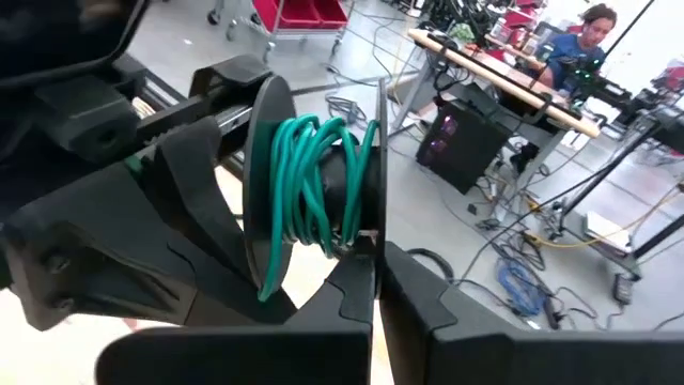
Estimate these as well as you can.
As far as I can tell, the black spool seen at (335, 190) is 0.1 metres from the camera.
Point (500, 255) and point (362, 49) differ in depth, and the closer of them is point (500, 255).
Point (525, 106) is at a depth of 2.1 metres.
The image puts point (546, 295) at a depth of 1.8 metres.
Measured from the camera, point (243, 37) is 3.1 metres away.
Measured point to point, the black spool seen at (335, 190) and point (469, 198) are 2.4 metres apart.
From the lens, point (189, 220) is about 0.1 metres away.
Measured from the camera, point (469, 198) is 2.4 metres away.
